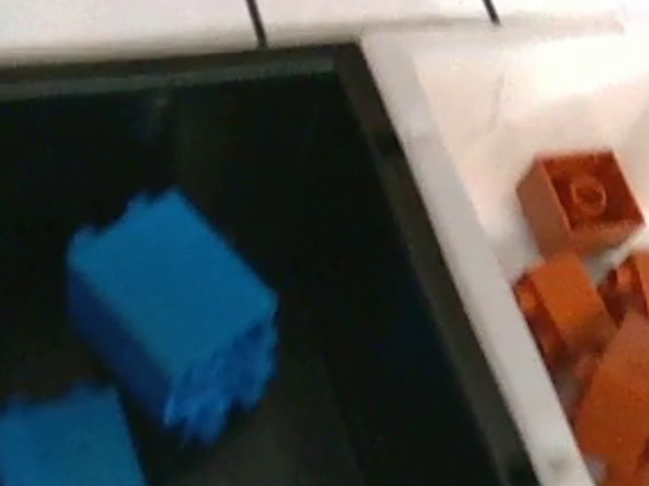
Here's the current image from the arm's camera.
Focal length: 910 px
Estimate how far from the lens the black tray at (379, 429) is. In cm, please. 24.5 cm.
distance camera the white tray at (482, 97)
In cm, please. 26.2 cm.
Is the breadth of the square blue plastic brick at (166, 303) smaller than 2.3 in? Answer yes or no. Yes.
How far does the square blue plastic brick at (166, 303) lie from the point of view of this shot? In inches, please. 8.0 in.
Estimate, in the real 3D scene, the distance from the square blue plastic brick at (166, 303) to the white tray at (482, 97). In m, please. 0.117 m.
